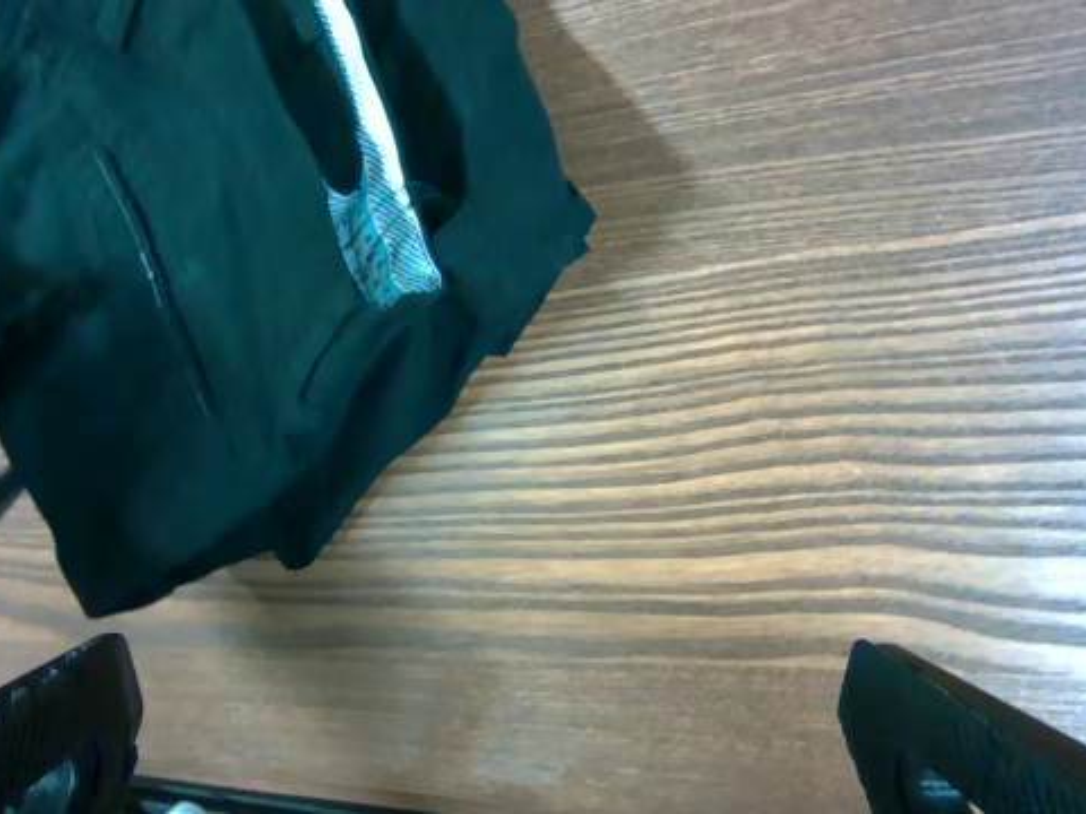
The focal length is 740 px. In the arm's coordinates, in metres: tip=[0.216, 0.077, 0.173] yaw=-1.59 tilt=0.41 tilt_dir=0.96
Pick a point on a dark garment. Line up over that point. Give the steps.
Dark garment: pixel (114, 143)
Going straight down, the gripper lands at: (682, 406)
Error right in the picture ≈ -0.213 m
Error up in the picture ≈ 0.095 m
Picture right, in the arm's axes = (cos(yaw), sin(yaw)) = (cos(-1.59), sin(-1.59)) = (-0.019, -1.000)
Picture up, in the arm's axes = (-sin(yaw), cos(yaw)) = (1.000, -0.019)
Move = error right × picture right + error up × picture up = -0.213 × (-0.019, -1.000) + 0.095 × (1.000, -0.019) = (0.099, 0.211) m
Goal = tip + move = (0.216, 0.077) + (0.099, 0.211) = (0.315, 0.288) m
Distance to move = √(0.099² + 0.211²) = 0.233 m
Lined up to begin with (within 0.02 m)? 0.233 ≥ 0.02, so no
